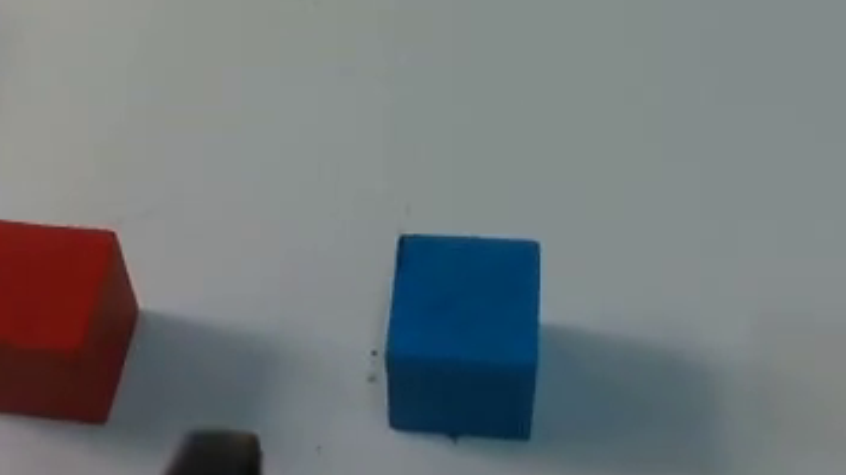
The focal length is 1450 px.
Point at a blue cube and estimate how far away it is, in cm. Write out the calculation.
Pixel: (464, 325)
Edge pixels: (457, 435), (467, 238)
Size in pixels = sqrt((467 - 457)**2 + (435 - 238)**2) = 197 px
Actual size ~ 6.9 cm
Depth = focal length * actual size / size in pixels = 1450 * 6.9 / 197 = 50.8 cm
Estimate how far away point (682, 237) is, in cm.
55.2
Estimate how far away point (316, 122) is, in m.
0.603
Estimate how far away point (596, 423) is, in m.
0.505
